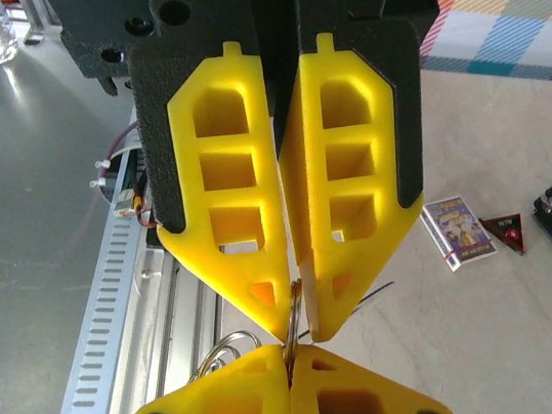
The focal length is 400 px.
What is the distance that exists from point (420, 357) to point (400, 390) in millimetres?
388

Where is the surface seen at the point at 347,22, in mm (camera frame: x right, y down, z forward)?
(15, -38, 82)

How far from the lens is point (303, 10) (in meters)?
0.08

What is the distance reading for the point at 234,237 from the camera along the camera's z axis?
0.09 m

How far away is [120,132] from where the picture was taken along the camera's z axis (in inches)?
21.15

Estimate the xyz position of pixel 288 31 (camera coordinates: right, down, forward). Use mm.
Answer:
(3, -40, 92)

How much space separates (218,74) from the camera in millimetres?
79

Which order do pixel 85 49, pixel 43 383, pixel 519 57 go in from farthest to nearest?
pixel 519 57 > pixel 43 383 > pixel 85 49

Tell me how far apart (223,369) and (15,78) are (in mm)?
643

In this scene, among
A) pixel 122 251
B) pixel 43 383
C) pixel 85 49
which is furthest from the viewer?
pixel 122 251

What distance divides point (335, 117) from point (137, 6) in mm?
49

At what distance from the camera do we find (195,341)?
0.40 metres

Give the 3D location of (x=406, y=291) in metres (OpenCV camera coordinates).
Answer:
(0.148, 0.096, 0.451)

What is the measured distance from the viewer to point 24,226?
447 mm

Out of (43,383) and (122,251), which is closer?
(43,383)

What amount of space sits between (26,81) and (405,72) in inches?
24.87

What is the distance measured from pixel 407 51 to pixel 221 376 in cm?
7.5

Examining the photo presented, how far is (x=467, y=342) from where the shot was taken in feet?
1.39

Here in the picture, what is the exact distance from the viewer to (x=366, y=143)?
0.276ft

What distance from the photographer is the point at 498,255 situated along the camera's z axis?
490 mm

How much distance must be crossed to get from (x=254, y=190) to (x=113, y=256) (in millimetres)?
401

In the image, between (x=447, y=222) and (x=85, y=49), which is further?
(x=447, y=222)

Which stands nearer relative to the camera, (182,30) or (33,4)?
(182,30)
